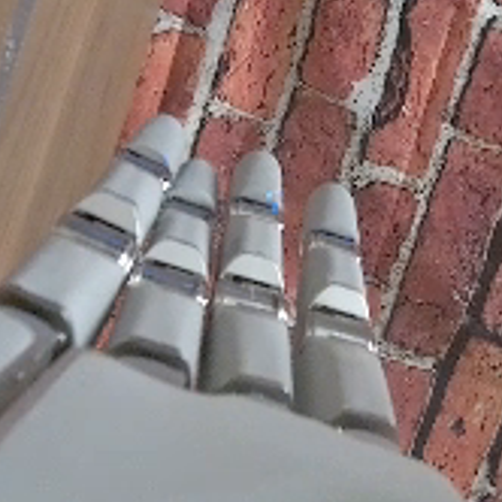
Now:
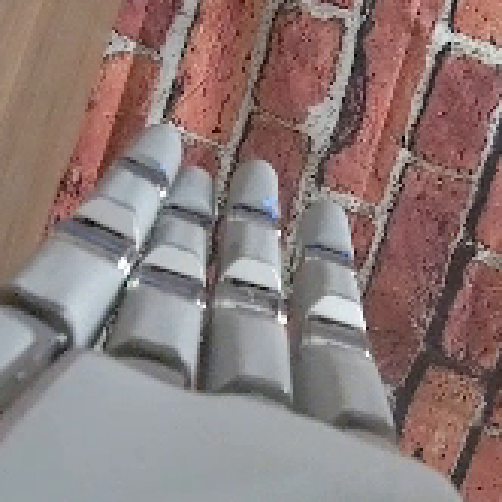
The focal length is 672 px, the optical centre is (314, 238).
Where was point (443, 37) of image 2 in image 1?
[488, 10]
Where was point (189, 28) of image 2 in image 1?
[234, 5]
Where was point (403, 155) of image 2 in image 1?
[446, 130]
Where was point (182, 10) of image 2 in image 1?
out of view
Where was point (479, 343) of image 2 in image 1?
out of view
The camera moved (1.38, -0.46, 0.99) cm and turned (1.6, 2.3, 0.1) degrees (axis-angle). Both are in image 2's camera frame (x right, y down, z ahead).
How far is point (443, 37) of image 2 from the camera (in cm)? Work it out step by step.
Same point in image 1: (488, 10)
Lens distortion: small, but non-square pixels can throw off triangulation
Depth ~ 55.1 cm
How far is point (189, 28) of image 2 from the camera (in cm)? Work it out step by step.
Same point in image 1: (234, 5)
Lens distortion: small, but non-square pixels can throw off triangulation
Depth ~ 57.5 cm
